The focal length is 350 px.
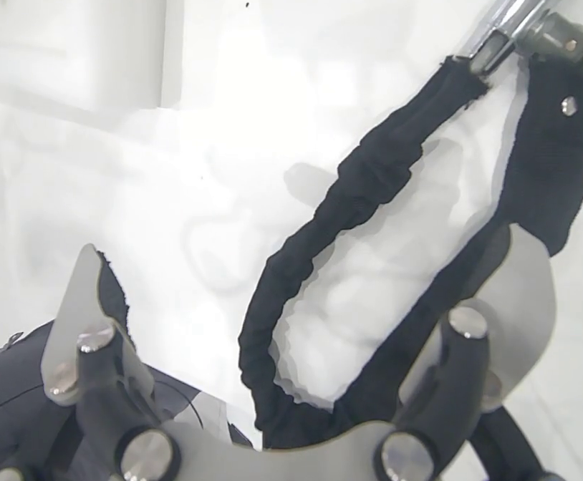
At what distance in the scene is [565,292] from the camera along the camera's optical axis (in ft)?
0.545

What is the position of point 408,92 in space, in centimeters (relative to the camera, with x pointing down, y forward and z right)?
(-6.8, 15.7, 5.4)

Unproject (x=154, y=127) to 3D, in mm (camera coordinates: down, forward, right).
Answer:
(-72, 214, -87)

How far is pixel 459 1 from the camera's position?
137mm

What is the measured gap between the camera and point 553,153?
0.436 ft

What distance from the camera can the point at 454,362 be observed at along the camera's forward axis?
0.076 m

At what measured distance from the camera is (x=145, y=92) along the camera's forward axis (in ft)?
0.628

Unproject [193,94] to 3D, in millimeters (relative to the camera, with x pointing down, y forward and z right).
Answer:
(-85, 196, -57)

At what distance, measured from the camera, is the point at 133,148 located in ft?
0.744

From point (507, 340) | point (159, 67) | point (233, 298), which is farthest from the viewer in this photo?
point (233, 298)

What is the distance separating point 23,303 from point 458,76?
0.442m

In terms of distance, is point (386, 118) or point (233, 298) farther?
point (233, 298)

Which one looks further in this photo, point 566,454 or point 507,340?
point 566,454

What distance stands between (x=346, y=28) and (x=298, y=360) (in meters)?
0.204

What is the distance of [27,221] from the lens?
0.985ft

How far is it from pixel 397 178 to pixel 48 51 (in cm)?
22.5

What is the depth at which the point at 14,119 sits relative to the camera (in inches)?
10.16

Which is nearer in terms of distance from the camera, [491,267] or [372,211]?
[491,267]

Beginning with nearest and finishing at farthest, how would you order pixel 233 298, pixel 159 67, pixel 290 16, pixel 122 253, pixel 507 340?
pixel 507 340
pixel 290 16
pixel 159 67
pixel 233 298
pixel 122 253

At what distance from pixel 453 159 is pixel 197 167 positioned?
0.145 meters

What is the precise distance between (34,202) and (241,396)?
243 millimetres

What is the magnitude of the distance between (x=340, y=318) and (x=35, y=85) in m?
0.219

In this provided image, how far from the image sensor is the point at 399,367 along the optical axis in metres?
0.197
